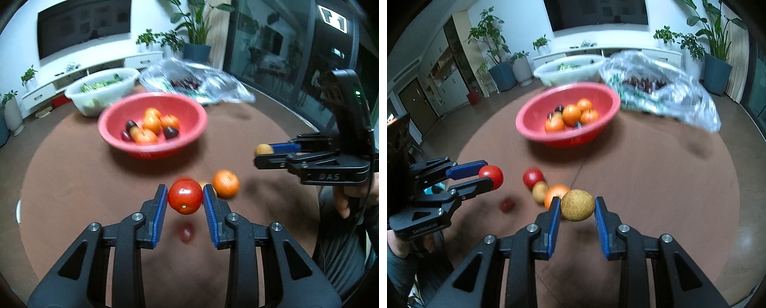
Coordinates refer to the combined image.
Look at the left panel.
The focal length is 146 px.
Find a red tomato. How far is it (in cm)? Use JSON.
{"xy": [185, 199], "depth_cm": 11.1}
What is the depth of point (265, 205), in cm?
19.5
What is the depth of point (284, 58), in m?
1.480
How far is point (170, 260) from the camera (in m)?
0.138
